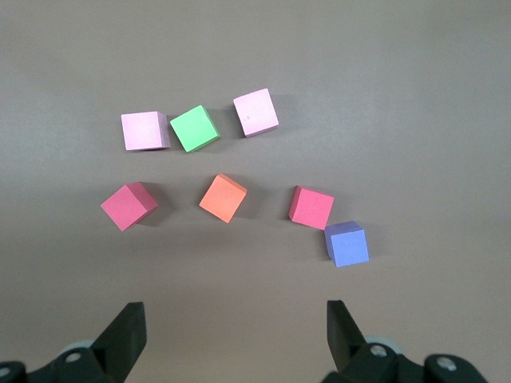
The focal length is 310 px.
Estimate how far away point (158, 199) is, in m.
0.595
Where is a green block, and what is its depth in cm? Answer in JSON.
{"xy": [194, 128], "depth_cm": 51.7}
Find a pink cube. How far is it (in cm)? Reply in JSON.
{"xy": [311, 205], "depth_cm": 53.1}
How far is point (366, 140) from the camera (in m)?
0.574
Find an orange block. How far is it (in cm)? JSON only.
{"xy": [224, 195], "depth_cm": 53.0}
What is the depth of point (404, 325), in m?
0.618
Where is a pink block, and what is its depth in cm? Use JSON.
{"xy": [132, 203], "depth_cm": 53.6}
